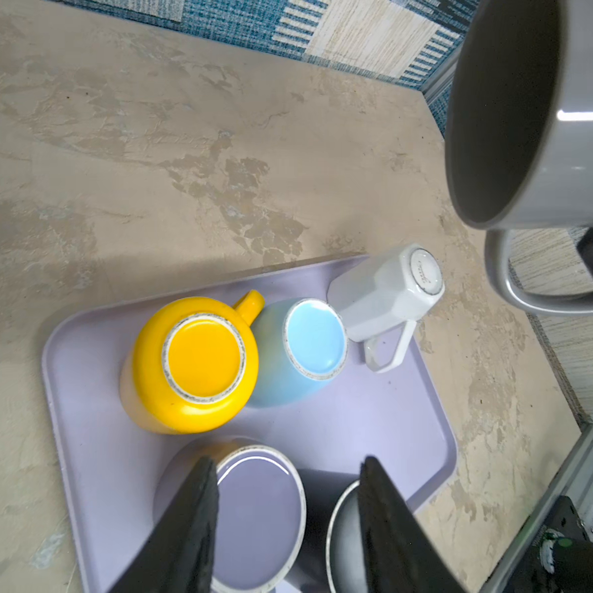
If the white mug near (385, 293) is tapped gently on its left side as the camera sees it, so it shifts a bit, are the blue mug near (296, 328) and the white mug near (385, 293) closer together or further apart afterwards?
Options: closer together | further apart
further apart
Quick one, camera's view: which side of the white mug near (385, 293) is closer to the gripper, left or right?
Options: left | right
left
